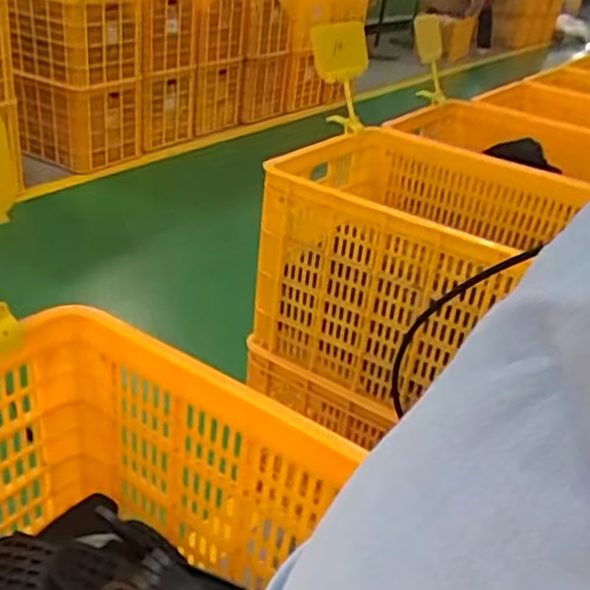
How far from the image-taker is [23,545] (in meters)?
0.684

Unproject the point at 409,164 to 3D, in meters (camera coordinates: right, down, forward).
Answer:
(0.246, -0.281, 1.490)

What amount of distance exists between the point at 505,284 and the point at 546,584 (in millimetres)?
965

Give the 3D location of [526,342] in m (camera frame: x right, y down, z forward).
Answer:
(0.054, 0.011, 0.160)

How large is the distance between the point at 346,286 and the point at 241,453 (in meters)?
0.604

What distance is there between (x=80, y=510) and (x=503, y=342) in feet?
2.418

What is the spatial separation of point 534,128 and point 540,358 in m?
2.057

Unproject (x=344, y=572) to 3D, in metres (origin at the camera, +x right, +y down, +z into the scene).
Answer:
(0.013, 0.071, 0.175)

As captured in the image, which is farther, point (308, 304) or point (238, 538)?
point (308, 304)

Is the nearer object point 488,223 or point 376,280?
point 376,280

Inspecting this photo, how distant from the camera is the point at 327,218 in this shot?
1.213 metres

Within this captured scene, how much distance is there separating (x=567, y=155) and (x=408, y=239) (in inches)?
45.94

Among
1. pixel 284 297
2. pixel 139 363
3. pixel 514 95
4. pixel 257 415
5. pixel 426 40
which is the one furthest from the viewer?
pixel 514 95

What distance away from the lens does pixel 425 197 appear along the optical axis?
4.987ft

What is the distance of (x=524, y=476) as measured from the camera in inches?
5.90

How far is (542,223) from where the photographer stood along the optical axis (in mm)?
1418

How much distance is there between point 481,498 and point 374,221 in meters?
0.998

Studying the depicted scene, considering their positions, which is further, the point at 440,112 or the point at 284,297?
the point at 440,112

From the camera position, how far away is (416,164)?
1487mm

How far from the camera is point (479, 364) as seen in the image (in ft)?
0.554

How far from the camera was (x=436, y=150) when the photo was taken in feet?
4.792

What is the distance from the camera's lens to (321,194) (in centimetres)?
119.6

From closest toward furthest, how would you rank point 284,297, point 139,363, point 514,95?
point 139,363
point 284,297
point 514,95
